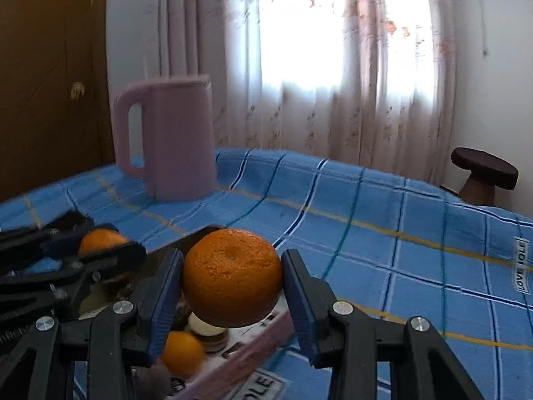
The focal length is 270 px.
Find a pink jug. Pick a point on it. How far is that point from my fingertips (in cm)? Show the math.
Where the fingertips would meet: at (232, 259), depth ≈ 12.9 cm
Pink jug: at (177, 107), depth ≈ 42.7 cm
Ahead = object depth - fingertip depth = 42.7 - 12.9 = 29.8 cm
Right of the fingertips ≈ -8.8 cm
Down from the fingertips ≈ -16.4 cm
Total distance = sqrt(ahead^2 + right^2 + down^2) = sqrt(29.8^2 + (-8.8)^2 + (-16.4)^2) = 35.1 cm
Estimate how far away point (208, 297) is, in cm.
10.1
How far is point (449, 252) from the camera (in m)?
0.282
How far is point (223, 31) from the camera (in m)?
0.962
